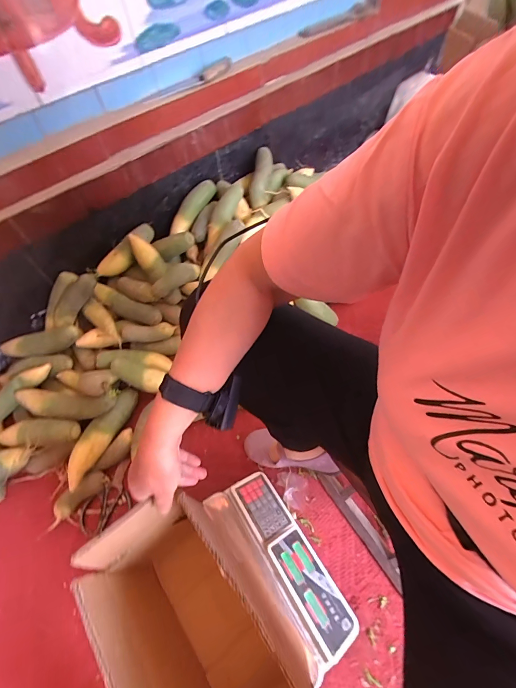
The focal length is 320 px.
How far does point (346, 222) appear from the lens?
22.8 centimetres

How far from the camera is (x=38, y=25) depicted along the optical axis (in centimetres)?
76.4

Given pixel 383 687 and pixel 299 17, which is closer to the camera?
pixel 383 687

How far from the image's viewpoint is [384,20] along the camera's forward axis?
3.359 feet

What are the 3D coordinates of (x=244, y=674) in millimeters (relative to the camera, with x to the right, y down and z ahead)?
(-20, 508, 486)

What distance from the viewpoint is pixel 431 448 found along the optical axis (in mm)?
239

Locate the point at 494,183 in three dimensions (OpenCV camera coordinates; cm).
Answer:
(12.3, -8.3, 16.4)

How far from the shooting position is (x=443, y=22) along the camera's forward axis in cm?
119.0

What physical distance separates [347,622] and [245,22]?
1370mm

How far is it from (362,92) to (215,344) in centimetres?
157.4

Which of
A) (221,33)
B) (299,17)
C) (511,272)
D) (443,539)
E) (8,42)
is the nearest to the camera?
(511,272)

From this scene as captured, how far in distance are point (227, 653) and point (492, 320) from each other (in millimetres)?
626

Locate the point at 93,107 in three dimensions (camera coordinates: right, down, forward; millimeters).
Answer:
(-398, -571, 765)

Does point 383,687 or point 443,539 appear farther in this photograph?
point 383,687

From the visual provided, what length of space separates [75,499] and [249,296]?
0.684 m

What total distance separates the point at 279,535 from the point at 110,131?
3.188ft

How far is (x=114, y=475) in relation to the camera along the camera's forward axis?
2.477 ft

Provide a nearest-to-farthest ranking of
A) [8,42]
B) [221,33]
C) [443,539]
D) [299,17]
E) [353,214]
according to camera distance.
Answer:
[353,214], [443,539], [8,42], [221,33], [299,17]

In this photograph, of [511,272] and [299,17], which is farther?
[299,17]

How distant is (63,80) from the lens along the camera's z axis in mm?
728

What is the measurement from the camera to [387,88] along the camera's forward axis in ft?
4.413

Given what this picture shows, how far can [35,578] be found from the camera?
0.675 m

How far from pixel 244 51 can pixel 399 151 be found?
3.166 feet
